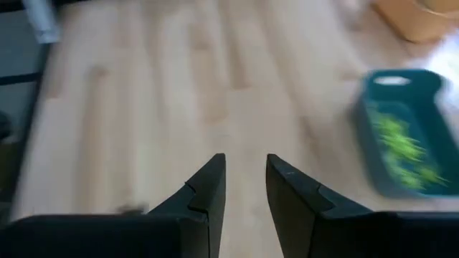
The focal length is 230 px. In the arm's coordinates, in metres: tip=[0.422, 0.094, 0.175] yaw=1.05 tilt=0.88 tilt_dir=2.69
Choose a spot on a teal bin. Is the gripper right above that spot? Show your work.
Teal bin: pixel (397, 100)
Spot straight below the gripper: (250, 223)
Error right in the picture ≈ 0.209 m
Error up in the picture ≈ 0.154 m
Picture right, in the arm's axes = (cos(yaw), sin(yaw)) = (cos(1.05), sin(1.05)) = (0.498, 0.867)
Picture up, in the arm's axes = (-sin(yaw), cos(yaw)) = (-0.867, 0.498)
Move = error right × picture right + error up × picture up = 0.209 × (0.498, 0.867) + 0.154 × (-0.867, 0.498) = (-0.029, 0.258) m
Goal = tip + move = (0.422, 0.094) + (-0.029, 0.258) = (0.393, 0.352) m
Length of the move = √((-0.029)² + 0.258²) = 0.260 m
Lined up (within 0.02 m)? 0.260 ≥ 0.02, so no
